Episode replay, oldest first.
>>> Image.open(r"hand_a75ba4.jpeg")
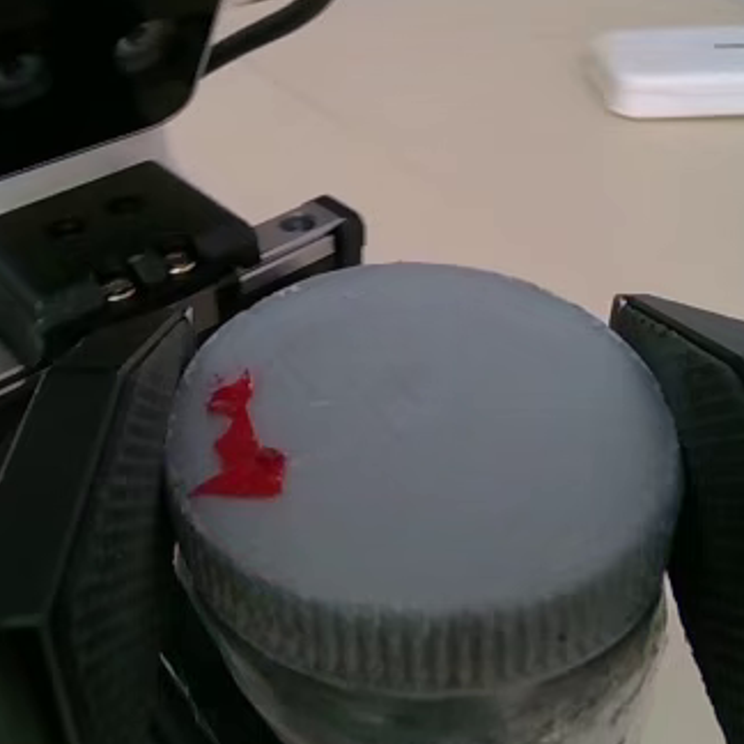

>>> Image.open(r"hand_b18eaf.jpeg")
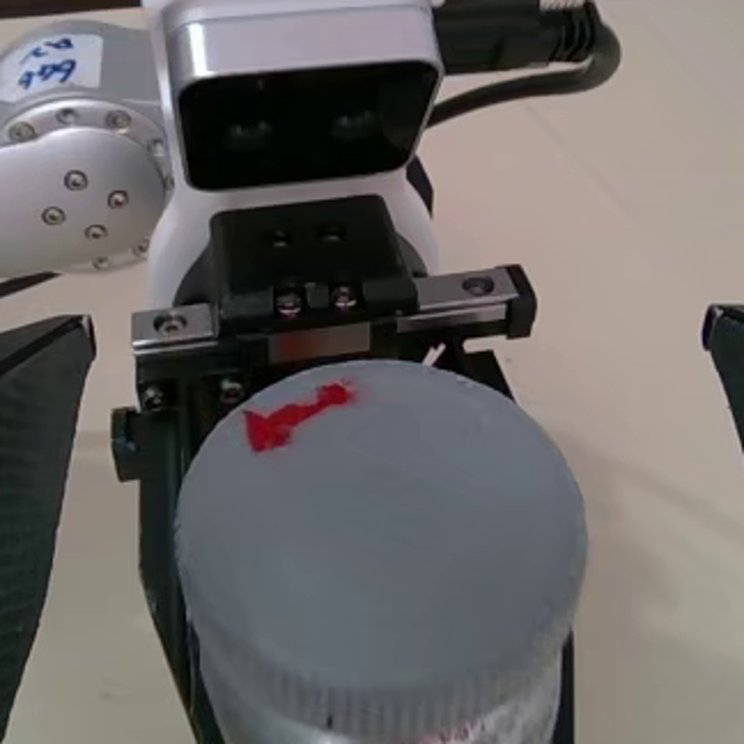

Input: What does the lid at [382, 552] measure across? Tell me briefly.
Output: A grasp on the lid at [382, 552] requires a jaw opening of about 4.5 cm.
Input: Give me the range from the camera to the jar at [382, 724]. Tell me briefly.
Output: The camera is separated from the jar at [382, 724] by 8.9 cm.
